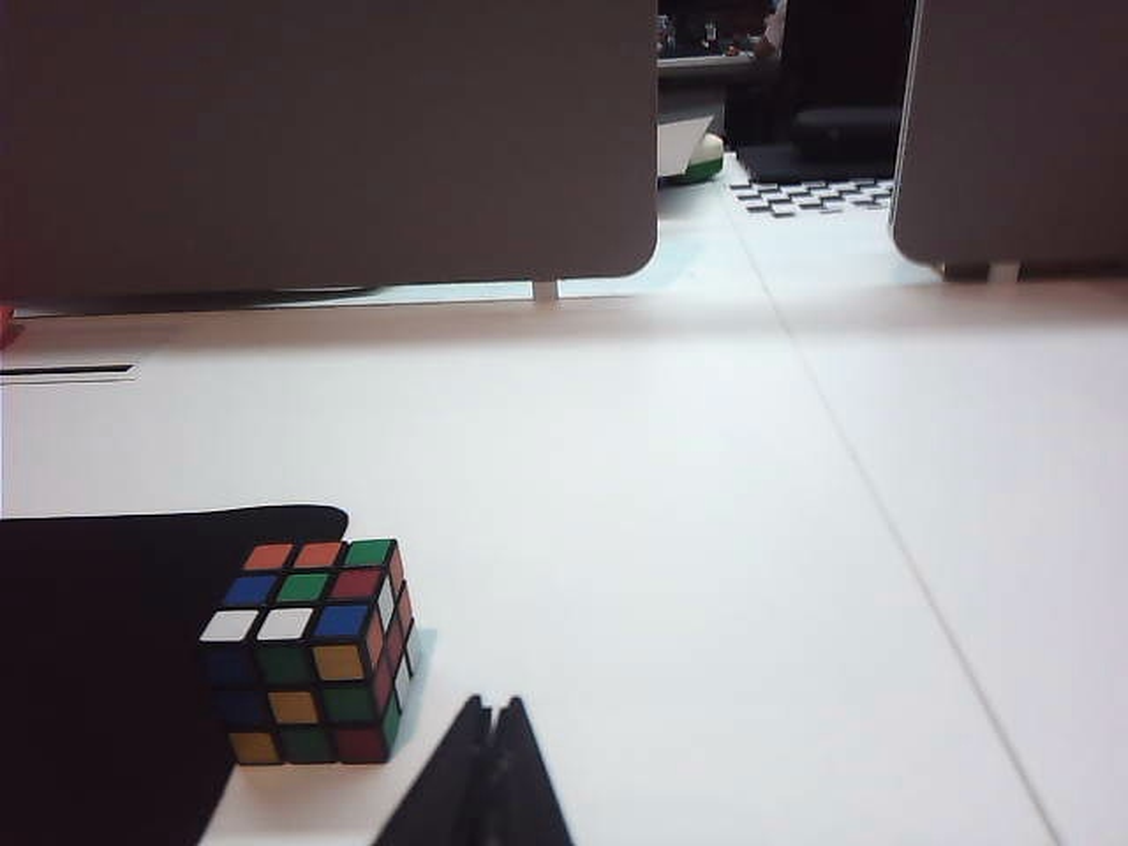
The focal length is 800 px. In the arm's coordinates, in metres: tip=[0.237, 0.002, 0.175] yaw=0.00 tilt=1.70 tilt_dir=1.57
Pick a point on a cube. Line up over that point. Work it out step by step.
Cube: at (311, 656)
Going straight down, the gripper lands: below the image
Gap right in the image ≈ -0.086 m
Gap up in the image ≈ 0.138 m
Image right, in the arm's axes = (cos(yaw), sin(yaw)) = (cos(0.00), sin(0.00)) = (1.000, 0.000)
Image up, in the arm's axes = (-sin(yaw), cos(yaw)) = (0.000, 1.000)
Move = gap right × image right + gap up × image up = -0.086 × (1.000, 0.000) + 0.138 × (0.000, 1.000) = (-0.086, 0.138) m
Goal = tip + move = (0.237, 0.002) + (-0.086, 0.138) = (0.151, 0.140) m
Distance to move = √((-0.086)² + 0.138²) = 0.163 m
Lined up before the move (within 0.02 m)? 0.163 ≥ 0.02, so no
